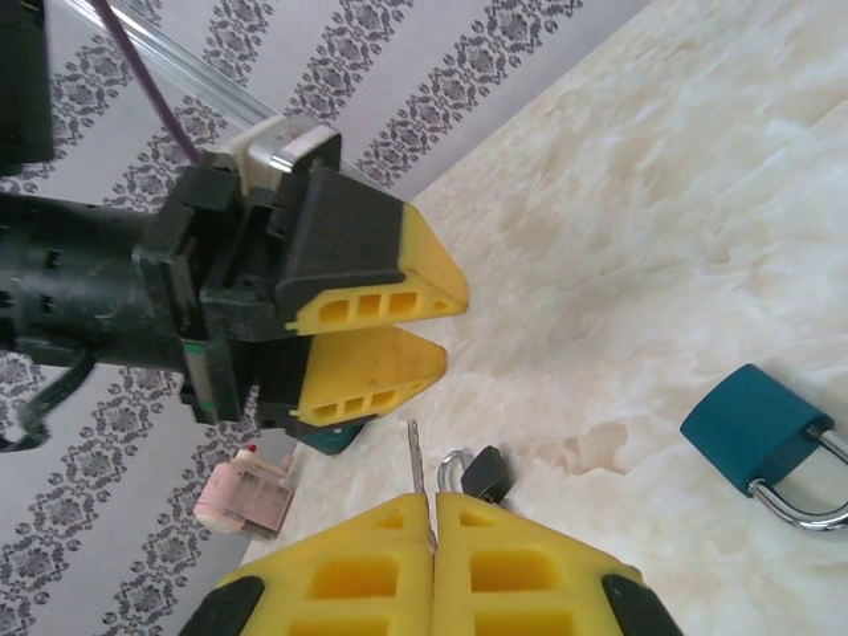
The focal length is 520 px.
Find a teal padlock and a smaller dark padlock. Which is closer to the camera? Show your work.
Teal padlock: pixel (751, 427), depth ≈ 17.7 cm
Smaller dark padlock: pixel (486, 480), depth ≈ 29.2 cm
Depths: 17.7 < 29.2
Answer: teal padlock
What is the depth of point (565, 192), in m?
0.418
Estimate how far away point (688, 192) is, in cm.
29.3
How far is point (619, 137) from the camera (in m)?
0.391
